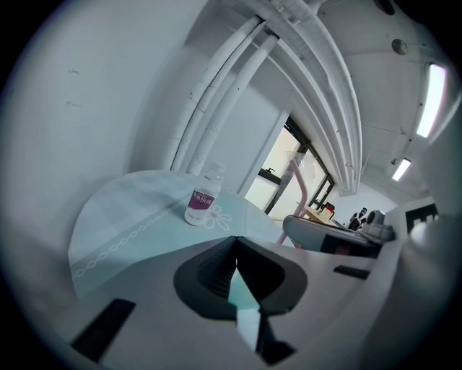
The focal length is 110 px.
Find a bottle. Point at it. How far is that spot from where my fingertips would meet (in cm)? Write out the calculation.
Where the fingertips would meet: at (239, 234), depth ~ 11.0 cm
Bottle: at (206, 193), depth ~ 26.9 cm
Forward = object depth - fingertip depth = 26.9 - 11.0 = 15.9 cm
Right of the fingertips ~ -7.4 cm
Down from the fingertips ~ -3.2 cm
Straight-line distance = sqrt(forward**2 + right**2 + down**2) = sqrt(15.9**2 + (-7.4)**2 + (-3.2)**2) = 17.8 cm
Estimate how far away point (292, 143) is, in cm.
156.0
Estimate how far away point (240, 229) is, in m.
0.40
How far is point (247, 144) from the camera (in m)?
0.95
